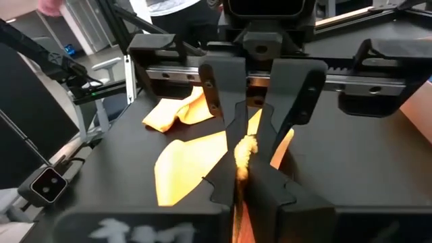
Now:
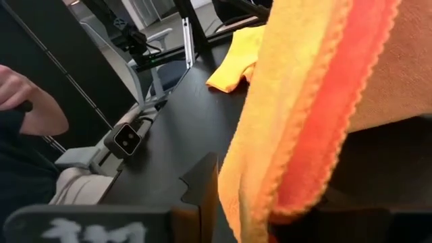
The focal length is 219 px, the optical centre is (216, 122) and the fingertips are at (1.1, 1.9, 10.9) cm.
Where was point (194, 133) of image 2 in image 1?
[126, 174]
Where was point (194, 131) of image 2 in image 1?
[127, 171]
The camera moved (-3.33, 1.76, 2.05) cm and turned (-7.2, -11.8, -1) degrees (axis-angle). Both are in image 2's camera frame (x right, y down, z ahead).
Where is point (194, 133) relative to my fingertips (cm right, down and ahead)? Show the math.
In image 1: (126, 174)
Lens distortion: small
With the camera's turn undone = (126, 174) rotated by (7.2, 11.8, 1) degrees = (176, 142)
Parallax in x = 176 - 194 = -18 px
Pixels from centre = 176 - 216 = -40 px
Depth = (focal length * move right - pixels from centre * move ahead) / parallax = (219 * (-3.33) - (-40) * 2.05) / (-18) = (-729.27 - (-82)) / (-18) = -647.27 / (-18) = 36.0 cm
Right of the camera = (x - centre x) * depth / focal length = (194 - 216) * 36.0 / 219 = -3.6 cm
Down from the camera = (y - centre y) * depth / focal length = (133 - 122) * 36.0 / 219 = 1.8 cm
From the fingertips = (right, down, depth) - fingertips = (-3.6, 1.8, 36.0) - (1.1, 1.9, 10.9) = (-4.7, -0.1, 25.1) cm
Would the fingertips close on that exact spot? no
